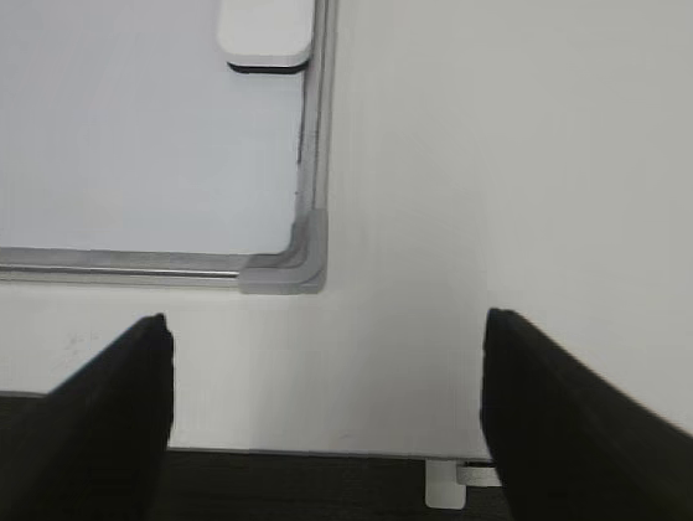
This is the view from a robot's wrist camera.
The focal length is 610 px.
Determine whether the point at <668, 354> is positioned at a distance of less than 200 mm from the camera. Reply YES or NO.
NO.

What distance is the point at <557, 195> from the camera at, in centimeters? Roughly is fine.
36

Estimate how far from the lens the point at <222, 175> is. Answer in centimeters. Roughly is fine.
36

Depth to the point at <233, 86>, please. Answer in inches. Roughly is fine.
15

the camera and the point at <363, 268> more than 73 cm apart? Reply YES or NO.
NO.

